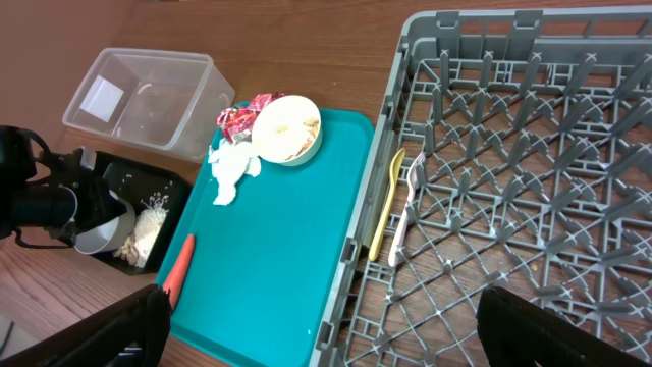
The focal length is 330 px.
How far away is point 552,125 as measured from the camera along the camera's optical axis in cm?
43.2

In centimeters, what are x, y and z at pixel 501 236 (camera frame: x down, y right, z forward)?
(6.6, 21.7, 39.9)

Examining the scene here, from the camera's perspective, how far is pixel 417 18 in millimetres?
449

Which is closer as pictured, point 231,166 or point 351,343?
point 351,343

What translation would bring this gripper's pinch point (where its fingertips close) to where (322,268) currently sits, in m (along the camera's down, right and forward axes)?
(0.090, -0.001, 0.380)

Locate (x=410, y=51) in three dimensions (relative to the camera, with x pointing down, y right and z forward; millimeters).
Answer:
(-185, 123, 467)

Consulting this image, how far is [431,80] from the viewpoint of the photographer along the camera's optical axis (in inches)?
19.97

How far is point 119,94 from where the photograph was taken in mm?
736

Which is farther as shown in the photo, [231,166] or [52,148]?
[52,148]

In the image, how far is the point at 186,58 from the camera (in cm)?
59.6

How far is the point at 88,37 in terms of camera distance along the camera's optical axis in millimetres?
816

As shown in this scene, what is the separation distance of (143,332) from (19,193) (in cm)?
45.6

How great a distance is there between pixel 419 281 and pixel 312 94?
1.197ft

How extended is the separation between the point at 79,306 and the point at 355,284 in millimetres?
525

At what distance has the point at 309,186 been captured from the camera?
1.730 ft

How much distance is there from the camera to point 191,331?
50.9cm

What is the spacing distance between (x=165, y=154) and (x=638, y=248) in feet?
2.25

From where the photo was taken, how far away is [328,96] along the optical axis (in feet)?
1.91

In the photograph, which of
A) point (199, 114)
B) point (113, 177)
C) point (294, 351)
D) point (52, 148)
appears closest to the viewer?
point (294, 351)

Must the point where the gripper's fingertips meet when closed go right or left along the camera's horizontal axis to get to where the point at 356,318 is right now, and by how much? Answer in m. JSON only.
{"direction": "right", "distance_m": 0.042}

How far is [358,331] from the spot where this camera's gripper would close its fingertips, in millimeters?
360

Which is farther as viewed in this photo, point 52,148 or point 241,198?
point 52,148

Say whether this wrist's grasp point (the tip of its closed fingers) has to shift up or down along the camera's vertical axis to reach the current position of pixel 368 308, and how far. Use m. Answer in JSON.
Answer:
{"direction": "down", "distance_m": 0.130}

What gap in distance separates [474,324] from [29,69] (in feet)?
3.24

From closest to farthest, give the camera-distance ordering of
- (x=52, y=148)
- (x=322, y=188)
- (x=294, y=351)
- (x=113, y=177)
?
(x=294, y=351) → (x=322, y=188) → (x=113, y=177) → (x=52, y=148)

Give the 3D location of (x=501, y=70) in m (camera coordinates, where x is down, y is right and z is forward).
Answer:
(-0.160, 0.258, 0.474)

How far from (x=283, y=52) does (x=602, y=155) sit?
54.2 cm
